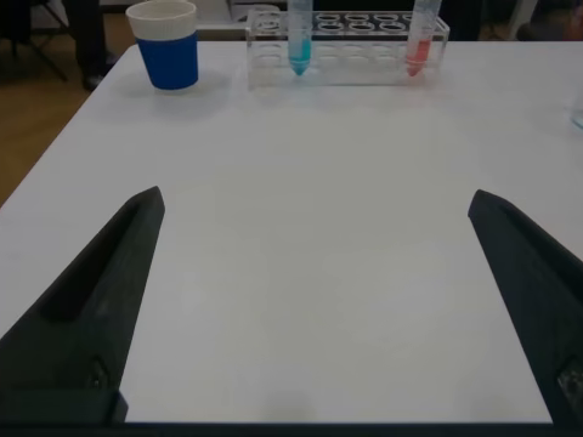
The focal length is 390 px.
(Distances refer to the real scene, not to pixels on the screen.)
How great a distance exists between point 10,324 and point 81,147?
0.673 ft

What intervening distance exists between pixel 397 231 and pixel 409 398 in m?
0.131

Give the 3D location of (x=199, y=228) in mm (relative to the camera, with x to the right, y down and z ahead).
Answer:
(-72, 8, 309)

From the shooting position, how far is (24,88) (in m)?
2.066

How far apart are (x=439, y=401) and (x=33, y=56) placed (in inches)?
116.03

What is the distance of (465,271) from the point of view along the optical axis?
281 mm

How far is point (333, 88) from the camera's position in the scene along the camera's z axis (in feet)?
1.619

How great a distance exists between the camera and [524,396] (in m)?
0.217

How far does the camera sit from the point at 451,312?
256 mm

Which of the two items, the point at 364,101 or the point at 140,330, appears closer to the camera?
the point at 140,330

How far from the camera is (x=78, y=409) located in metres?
0.067

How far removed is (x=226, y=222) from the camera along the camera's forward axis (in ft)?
1.030

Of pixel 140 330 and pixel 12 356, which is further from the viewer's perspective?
pixel 140 330

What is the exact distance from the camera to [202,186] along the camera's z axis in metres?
0.348

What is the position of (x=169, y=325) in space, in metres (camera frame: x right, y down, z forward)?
(-0.077, 0.068, 0.246)

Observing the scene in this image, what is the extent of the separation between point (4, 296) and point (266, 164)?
0.229 m

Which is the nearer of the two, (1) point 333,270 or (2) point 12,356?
(2) point 12,356

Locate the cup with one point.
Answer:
(168, 44)
